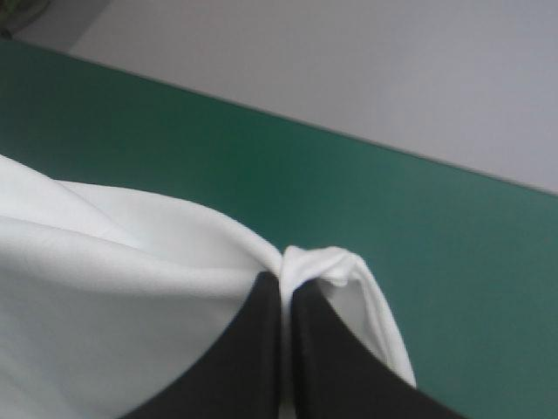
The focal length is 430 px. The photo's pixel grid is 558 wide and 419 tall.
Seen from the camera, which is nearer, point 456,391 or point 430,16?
point 456,391

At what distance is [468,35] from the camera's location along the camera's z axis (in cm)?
58.5

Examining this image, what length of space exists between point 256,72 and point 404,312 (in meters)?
0.368

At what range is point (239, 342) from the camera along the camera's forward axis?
82mm

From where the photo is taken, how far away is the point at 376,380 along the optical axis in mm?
69

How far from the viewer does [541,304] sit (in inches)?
15.68

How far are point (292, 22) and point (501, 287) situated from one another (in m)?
0.457

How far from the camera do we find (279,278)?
4.39 inches

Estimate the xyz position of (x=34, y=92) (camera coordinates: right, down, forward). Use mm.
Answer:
(-340, -134, 606)

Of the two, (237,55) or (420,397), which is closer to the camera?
(420,397)

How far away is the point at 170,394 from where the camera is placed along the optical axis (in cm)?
6.5

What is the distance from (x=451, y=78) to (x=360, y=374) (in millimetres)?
546

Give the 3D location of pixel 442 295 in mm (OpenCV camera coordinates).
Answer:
(161, 104, 426)

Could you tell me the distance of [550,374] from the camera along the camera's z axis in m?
0.372

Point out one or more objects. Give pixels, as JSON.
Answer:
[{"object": "T-shirt", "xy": [113, 297]}]

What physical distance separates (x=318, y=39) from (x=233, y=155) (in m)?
0.225

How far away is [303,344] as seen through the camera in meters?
0.082

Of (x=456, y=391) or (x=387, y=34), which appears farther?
(x=387, y=34)
